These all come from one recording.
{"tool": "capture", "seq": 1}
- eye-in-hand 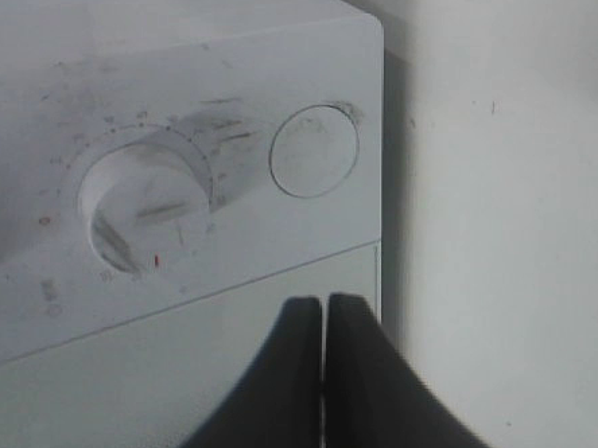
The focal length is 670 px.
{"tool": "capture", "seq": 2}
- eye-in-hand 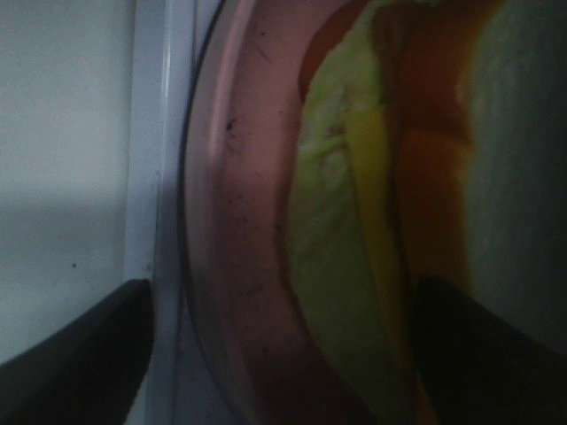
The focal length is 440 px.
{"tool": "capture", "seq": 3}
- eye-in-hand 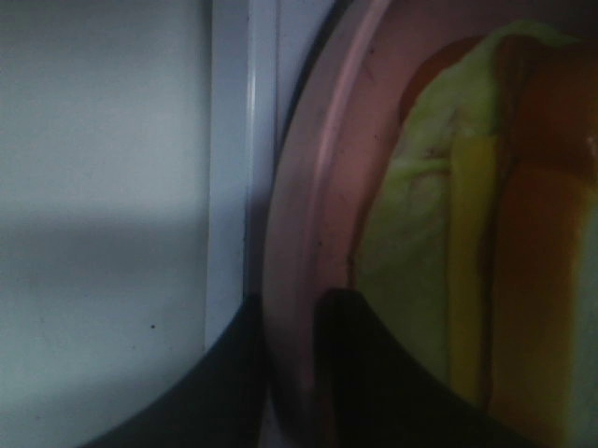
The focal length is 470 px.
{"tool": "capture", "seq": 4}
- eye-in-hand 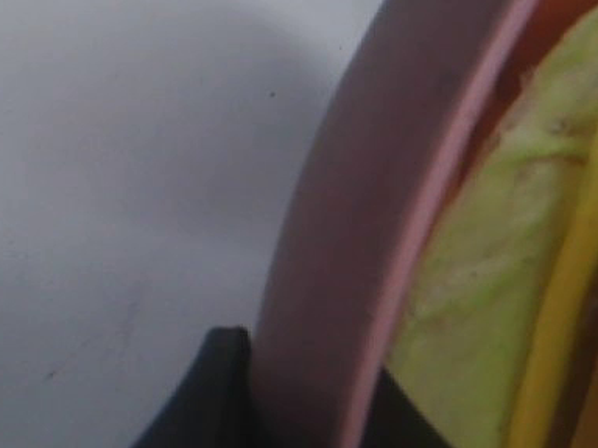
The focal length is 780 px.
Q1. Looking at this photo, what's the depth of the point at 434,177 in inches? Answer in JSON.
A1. {"answer_in": 3.0}

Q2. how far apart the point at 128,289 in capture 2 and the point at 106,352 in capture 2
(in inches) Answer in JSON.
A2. {"answer_in": 0.7}

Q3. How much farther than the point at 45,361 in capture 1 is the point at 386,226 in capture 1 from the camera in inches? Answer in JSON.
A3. {"answer_in": 2.8}

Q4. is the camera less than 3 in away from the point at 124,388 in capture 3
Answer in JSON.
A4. {"answer": false}

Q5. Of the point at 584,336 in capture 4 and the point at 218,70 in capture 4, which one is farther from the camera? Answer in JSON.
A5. {"answer": "point at 218,70 in capture 4"}

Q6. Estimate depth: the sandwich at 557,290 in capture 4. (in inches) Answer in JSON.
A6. {"answer_in": 4.6}

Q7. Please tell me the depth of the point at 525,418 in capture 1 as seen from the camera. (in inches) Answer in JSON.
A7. {"answer_in": 9.5}

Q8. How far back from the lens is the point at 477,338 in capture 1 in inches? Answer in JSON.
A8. {"answer_in": 10.1}

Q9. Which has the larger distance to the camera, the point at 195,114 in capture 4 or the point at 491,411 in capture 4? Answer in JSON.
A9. {"answer": "point at 195,114 in capture 4"}

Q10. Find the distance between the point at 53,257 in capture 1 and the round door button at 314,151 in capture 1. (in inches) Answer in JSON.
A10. {"answer_in": 3.6}

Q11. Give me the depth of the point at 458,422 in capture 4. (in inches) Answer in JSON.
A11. {"answer_in": 4.9}

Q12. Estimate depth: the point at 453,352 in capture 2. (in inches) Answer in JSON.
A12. {"answer_in": 3.9}

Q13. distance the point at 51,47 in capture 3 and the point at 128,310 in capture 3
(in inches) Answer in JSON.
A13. {"answer_in": 3.2}

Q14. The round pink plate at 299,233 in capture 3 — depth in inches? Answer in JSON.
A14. {"answer_in": 3.7}

